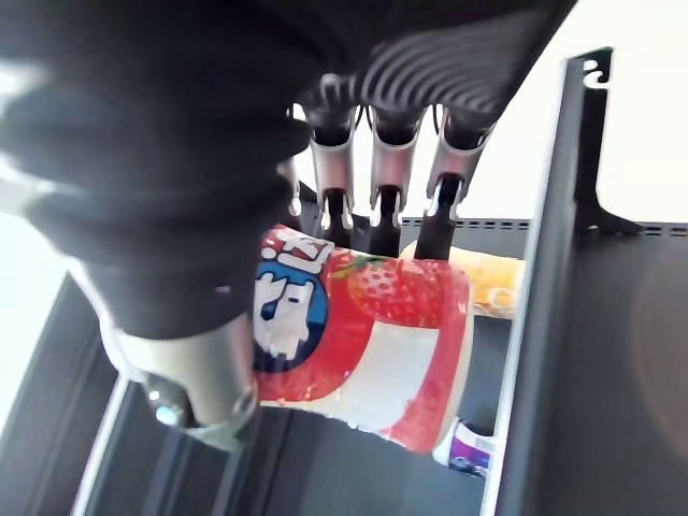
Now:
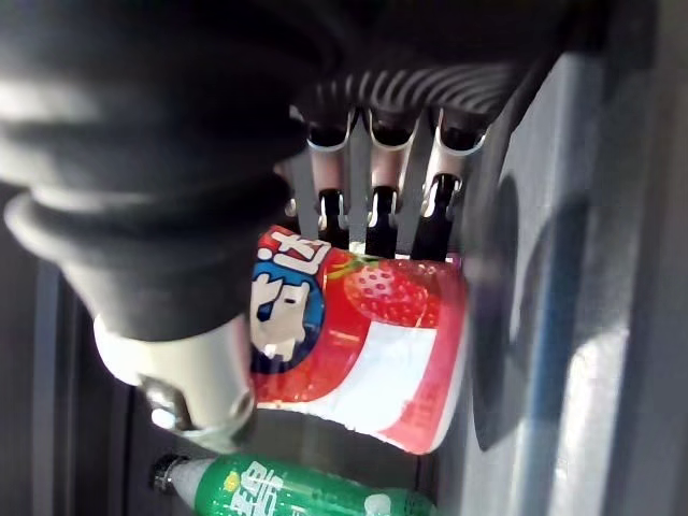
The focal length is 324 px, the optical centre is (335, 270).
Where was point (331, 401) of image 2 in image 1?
moved
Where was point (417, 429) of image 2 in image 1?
moved
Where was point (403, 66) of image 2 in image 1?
on the gripper
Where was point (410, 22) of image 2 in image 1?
on the gripper
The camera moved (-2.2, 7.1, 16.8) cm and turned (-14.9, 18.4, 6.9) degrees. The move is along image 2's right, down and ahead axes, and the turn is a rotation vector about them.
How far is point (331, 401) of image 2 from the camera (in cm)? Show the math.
Match in image 1: it moved, so can't triangulate
Estimated depth ~ 9.1 cm
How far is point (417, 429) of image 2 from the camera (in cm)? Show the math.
Match in image 1: it moved, so can't triangulate
Estimated depth ~ 9.0 cm
